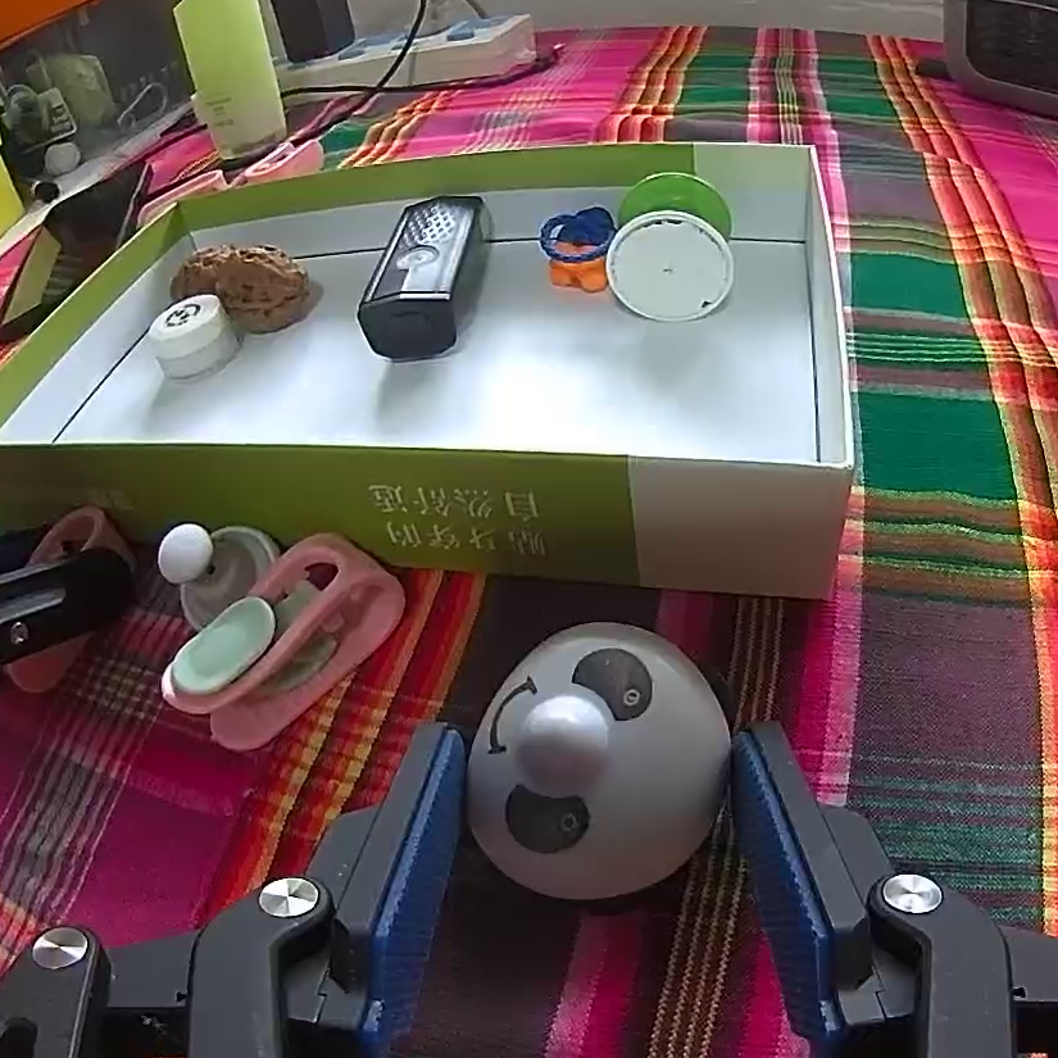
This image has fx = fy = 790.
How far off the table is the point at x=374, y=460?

0.036 m

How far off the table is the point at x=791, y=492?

0.032 m

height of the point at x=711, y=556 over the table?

0.016 m

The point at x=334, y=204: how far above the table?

0.024 m

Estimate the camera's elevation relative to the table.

0.126 m

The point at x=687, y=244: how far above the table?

0.028 m

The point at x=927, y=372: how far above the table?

0.000 m

